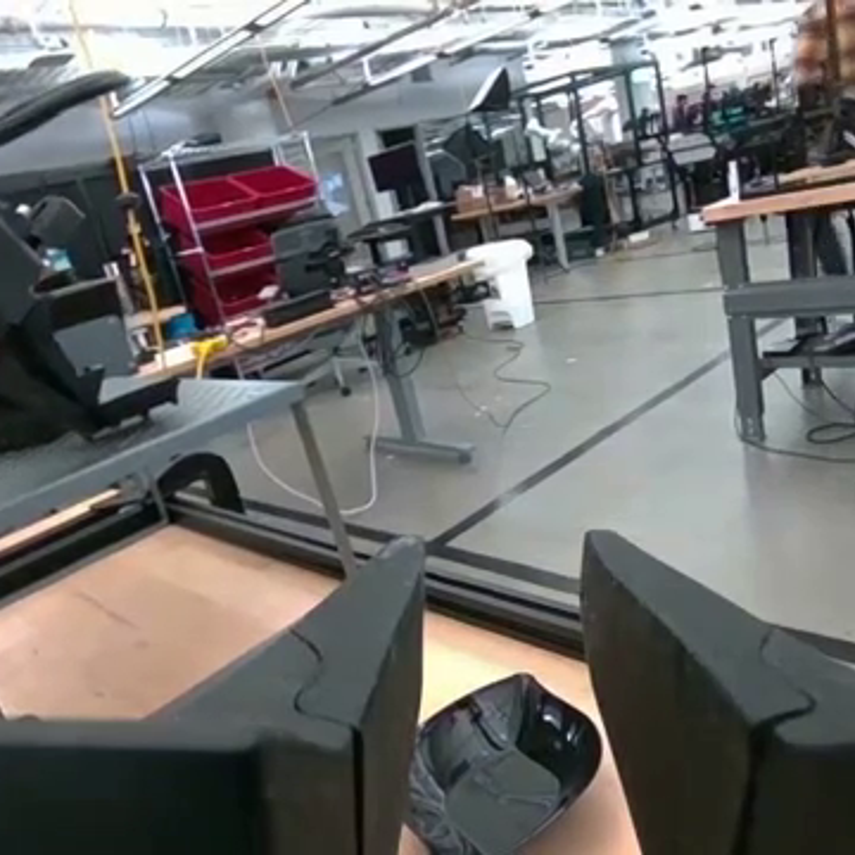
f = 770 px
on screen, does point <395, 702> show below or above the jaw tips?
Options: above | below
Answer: below
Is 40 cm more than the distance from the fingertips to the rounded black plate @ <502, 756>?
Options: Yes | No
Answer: Yes
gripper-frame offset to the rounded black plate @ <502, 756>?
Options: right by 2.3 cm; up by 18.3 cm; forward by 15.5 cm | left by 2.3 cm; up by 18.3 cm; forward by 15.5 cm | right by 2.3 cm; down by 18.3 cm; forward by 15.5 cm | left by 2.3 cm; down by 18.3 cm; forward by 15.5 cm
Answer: right by 2.3 cm; down by 18.3 cm; forward by 15.5 cm
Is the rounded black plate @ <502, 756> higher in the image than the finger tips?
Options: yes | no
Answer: no
